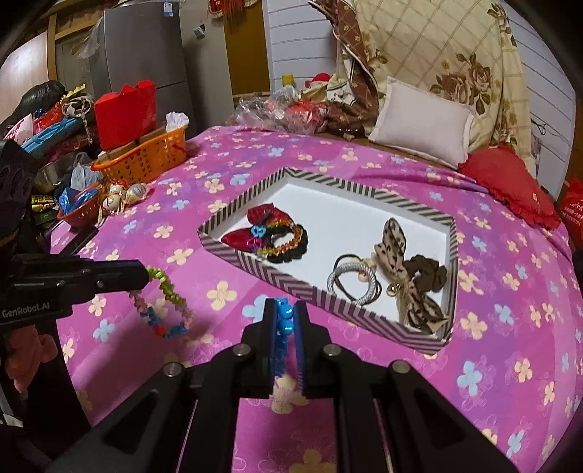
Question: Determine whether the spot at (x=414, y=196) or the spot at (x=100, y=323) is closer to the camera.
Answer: spot at (x=100, y=323)

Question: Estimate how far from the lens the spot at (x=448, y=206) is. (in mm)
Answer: 362

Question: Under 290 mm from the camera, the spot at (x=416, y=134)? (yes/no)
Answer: no

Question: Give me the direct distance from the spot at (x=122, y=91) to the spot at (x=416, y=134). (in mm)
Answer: 959

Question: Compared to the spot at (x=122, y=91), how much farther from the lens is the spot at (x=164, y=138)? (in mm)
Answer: 166

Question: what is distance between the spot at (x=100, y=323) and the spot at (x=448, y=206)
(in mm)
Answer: 648

